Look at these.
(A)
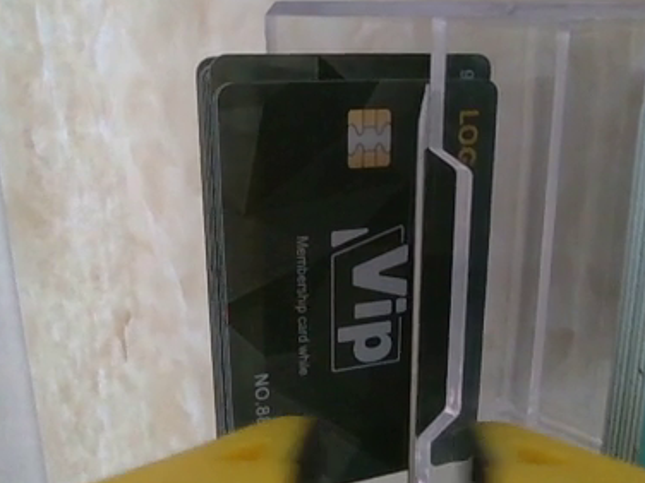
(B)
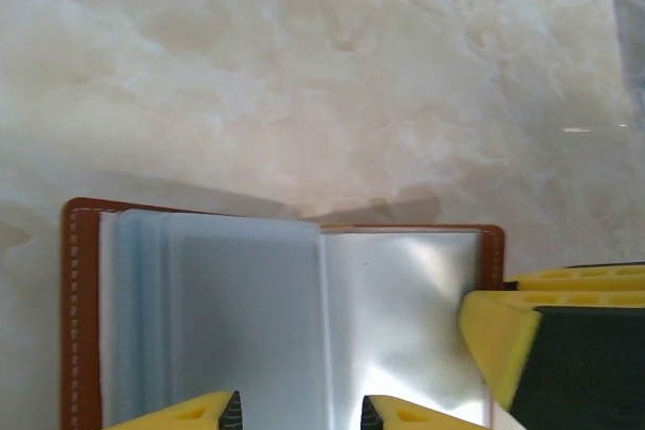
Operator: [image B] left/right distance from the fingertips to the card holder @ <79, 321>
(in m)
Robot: left: 0.06
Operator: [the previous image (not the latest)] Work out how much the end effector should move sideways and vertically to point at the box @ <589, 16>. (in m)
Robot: right: 0.04, up: 0.04
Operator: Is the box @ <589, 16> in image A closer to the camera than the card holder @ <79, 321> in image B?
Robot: no
